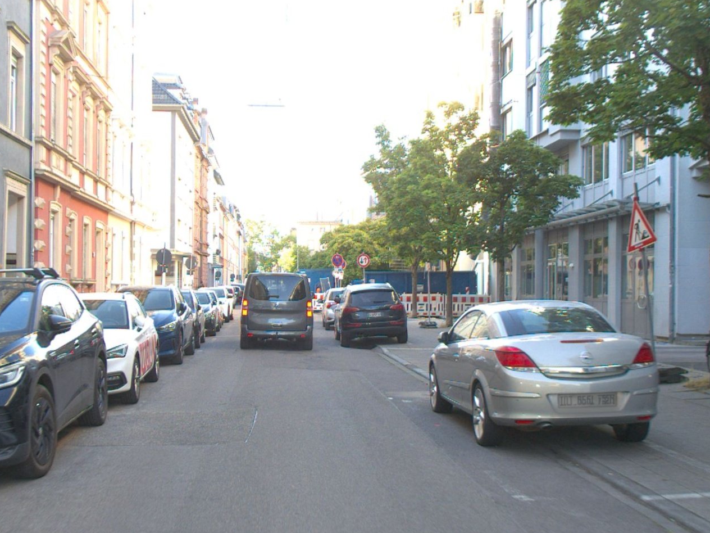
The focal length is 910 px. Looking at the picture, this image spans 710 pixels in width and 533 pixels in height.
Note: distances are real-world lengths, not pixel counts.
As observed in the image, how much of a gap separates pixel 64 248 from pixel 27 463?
20209 millimetres

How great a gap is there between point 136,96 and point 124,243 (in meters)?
6.44

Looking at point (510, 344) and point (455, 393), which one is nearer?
point (510, 344)

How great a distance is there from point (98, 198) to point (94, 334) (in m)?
23.5

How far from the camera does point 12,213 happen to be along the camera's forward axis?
884 inches

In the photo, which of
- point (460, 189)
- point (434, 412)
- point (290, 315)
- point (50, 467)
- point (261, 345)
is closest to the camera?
point (50, 467)

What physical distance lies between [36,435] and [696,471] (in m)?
5.54

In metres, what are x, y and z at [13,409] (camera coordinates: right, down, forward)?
(-2.66, 1.06, 6.91)

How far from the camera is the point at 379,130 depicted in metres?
41.7

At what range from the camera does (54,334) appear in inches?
312

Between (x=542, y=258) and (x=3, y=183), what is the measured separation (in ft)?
65.5

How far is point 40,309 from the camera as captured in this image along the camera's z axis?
26.3ft

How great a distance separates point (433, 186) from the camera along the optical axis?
125ft

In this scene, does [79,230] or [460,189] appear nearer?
[460,189]

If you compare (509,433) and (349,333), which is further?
(349,333)

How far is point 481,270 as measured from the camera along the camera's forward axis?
51.5 m

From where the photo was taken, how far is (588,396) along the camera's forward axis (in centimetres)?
863

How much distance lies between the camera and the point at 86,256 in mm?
30670

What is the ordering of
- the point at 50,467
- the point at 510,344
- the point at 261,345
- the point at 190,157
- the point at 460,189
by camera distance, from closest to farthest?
1. the point at 50,467
2. the point at 510,344
3. the point at 261,345
4. the point at 460,189
5. the point at 190,157

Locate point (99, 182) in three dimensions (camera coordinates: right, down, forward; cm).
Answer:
(-918, -288, 3221)

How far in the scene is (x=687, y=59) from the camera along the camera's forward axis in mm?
13423

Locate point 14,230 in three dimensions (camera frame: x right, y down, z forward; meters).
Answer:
(-8.59, -0.87, 22.48)

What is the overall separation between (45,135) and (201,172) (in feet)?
180
